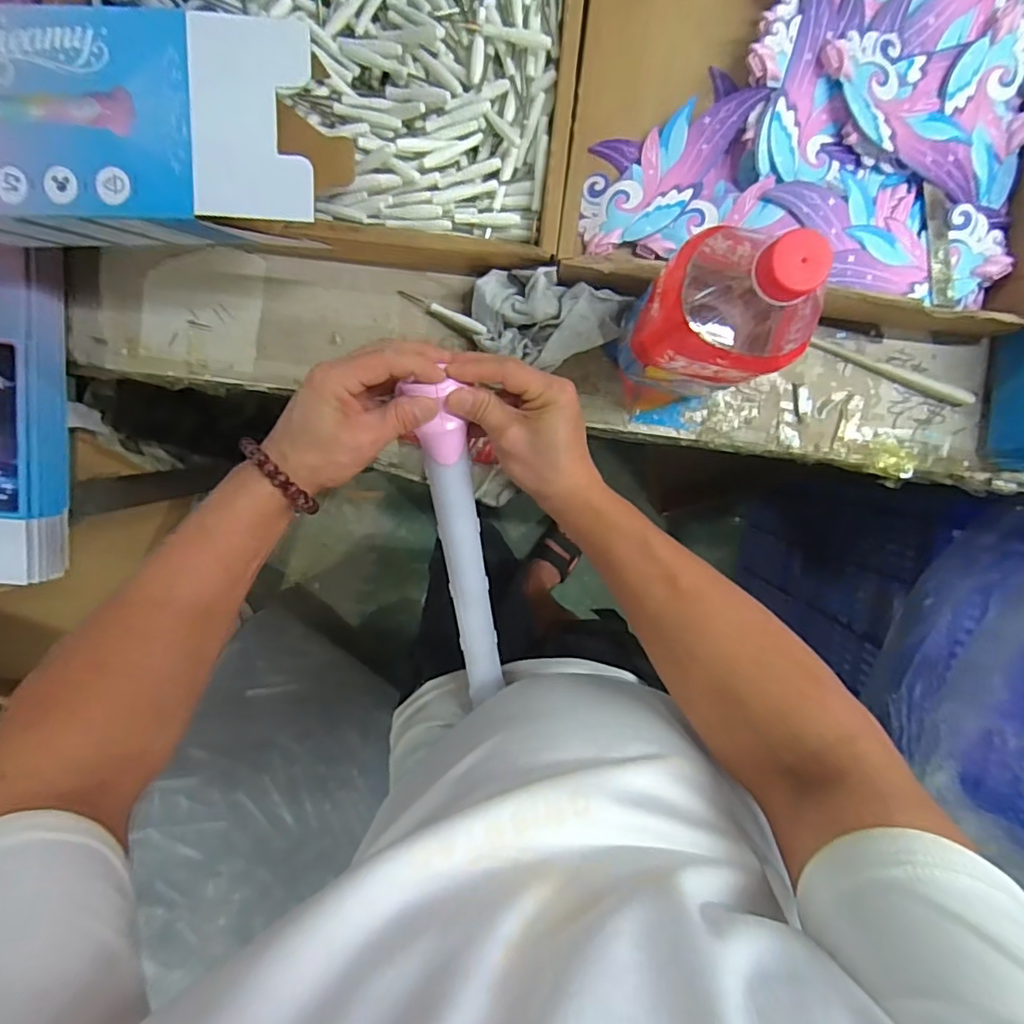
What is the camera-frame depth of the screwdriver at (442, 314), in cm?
46.3
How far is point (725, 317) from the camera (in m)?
0.324
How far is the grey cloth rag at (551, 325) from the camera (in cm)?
45.2
